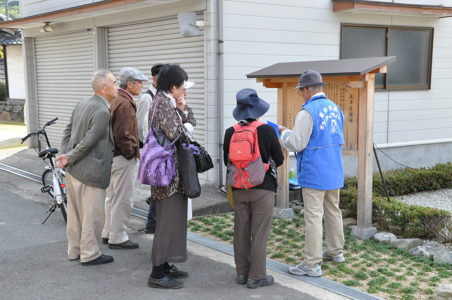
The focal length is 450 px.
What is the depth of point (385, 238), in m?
5.602
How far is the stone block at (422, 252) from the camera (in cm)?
512.1
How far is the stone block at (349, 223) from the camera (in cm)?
642.2
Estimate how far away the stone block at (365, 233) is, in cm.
571.1
